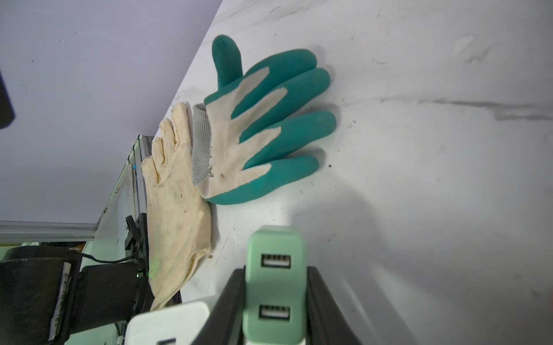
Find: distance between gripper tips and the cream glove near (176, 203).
Approx. 19.4cm
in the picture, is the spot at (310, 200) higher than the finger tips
Yes
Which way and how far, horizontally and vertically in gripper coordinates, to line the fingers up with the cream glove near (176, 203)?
Left: 12.5cm, then down: 5.8cm
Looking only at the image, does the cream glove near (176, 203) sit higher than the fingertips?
Yes
